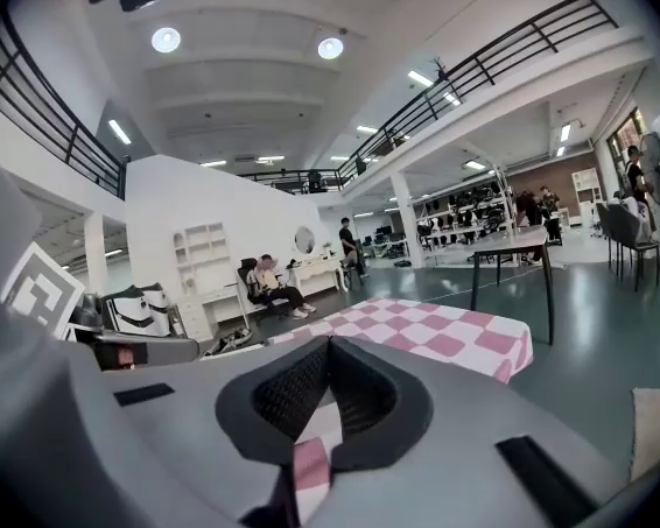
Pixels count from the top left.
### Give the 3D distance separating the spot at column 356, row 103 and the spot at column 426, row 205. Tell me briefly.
Close to 10.8 feet.

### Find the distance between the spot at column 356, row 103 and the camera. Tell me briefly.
The camera is 11.9 feet from the spot at column 356, row 103.

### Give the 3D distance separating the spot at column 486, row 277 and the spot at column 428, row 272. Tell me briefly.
It comes to 4.5 feet.

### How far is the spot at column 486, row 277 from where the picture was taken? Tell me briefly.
7.5 feet from the camera.

